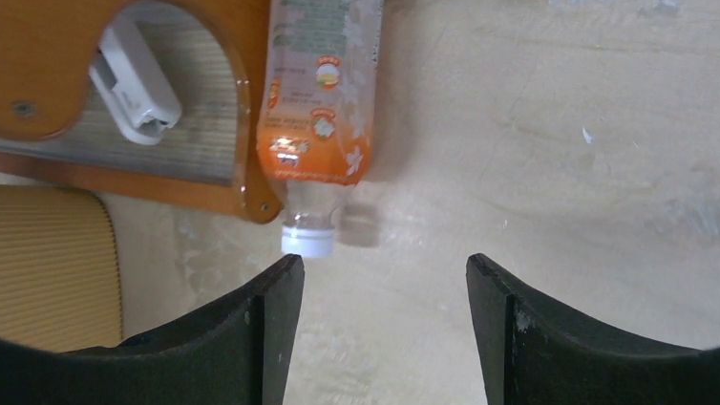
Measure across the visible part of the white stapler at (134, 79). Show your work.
True size ≈ 4.6 cm
Edges: (102, 98), (160, 66)
Apparent size = √((160 − 102)² + (98 − 66)²) = 66 px
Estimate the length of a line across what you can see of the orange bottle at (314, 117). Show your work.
True size ≈ 5.9 cm
Edges: (261, 113), (372, 122)
Apparent size = √((372 − 261)² + (122 − 113)²) = 111 px
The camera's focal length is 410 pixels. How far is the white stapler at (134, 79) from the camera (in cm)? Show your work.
Depth = focal length × true size ÷ apparent size = 410 × 4.6 ÷ 66 = 28.6 cm
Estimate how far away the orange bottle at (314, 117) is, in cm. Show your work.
Depth = focal length × true size ÷ apparent size = 410 × 5.9 ÷ 111 = 21.8 cm
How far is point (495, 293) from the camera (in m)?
0.109
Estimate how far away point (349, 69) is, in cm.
21.3
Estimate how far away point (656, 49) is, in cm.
19.6
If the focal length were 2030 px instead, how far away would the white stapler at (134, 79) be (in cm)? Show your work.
Depth = focal length × true size ÷ apparent size = 2030 × 4.6 ÷ 66 = 141.5 cm
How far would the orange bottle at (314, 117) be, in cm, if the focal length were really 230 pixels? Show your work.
Depth = focal length × true size ÷ apparent size = 230 × 5.9 ÷ 111 = 12.2 cm
